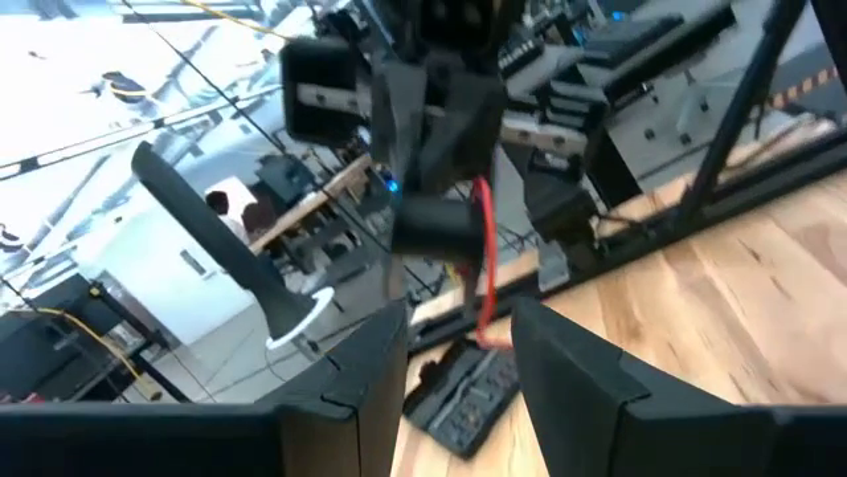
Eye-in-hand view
Q: Let me know the depth of the reel @ (440, 229). (Unit: inches) Leave out the unit.
A: 6
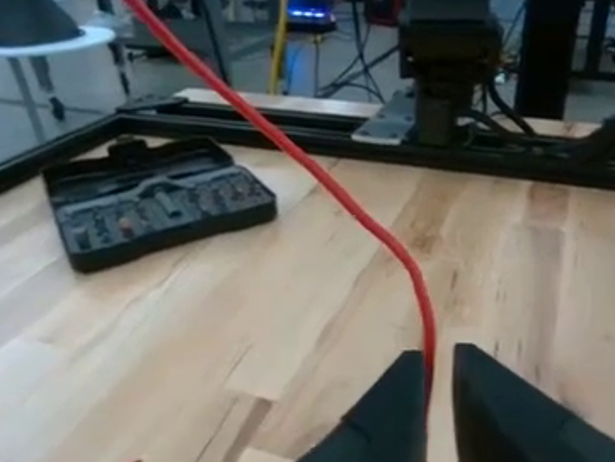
Q: Let me know the depth of the black tool case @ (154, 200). (Unit: inches) Leave out the unit.
A: 18
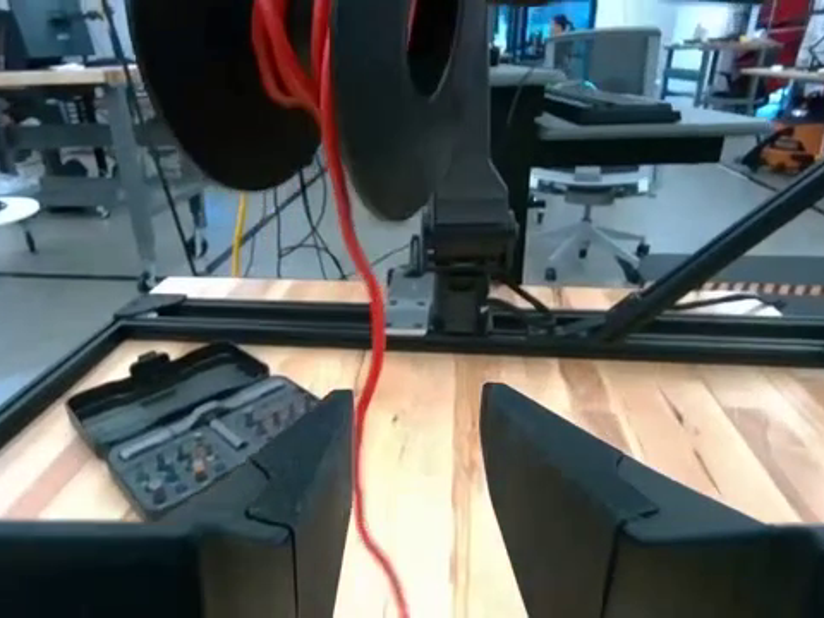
Q: Let me know the depth of the dark tool case @ (189, 421). (Unit: inches) Leave out the unit.
A: 17
